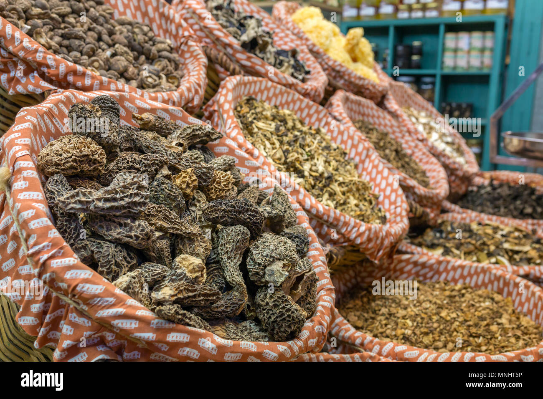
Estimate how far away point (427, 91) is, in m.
4.79
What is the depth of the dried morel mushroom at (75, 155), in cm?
91.6
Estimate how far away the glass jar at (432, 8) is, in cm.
457.4
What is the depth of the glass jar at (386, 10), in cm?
481.2
